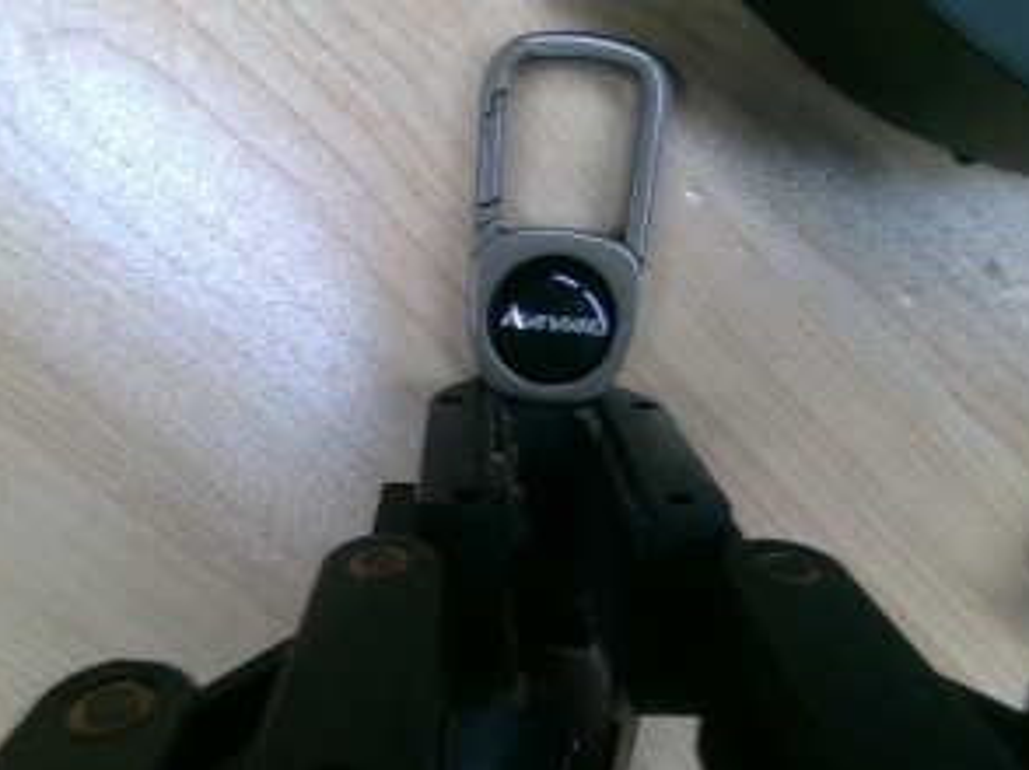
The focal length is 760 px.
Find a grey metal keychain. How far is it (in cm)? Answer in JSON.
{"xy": [554, 278], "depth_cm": 8.0}
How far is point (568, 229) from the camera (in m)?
0.088
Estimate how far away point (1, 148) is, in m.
0.094
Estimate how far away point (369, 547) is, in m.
0.072
